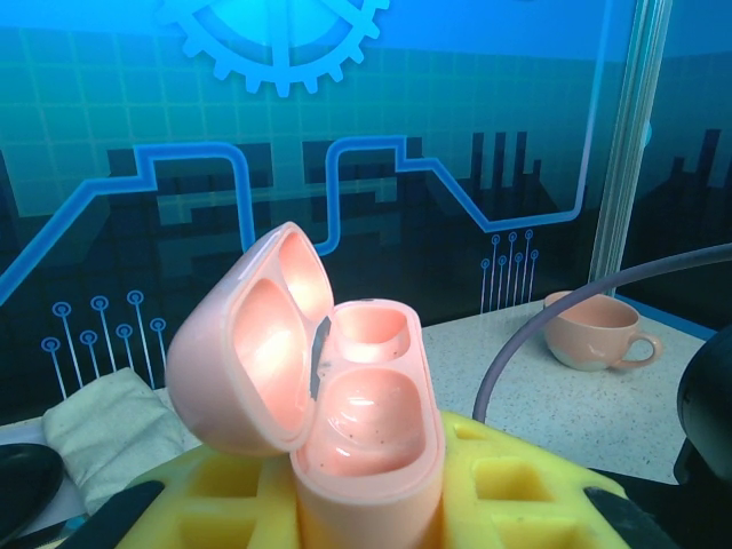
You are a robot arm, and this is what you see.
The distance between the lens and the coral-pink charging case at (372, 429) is 7 cm.
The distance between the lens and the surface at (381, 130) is 59 cm.
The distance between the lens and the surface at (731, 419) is 10 cm.
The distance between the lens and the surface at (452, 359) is 62 cm.
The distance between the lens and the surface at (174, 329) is 55 cm.
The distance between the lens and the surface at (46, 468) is 41 cm.
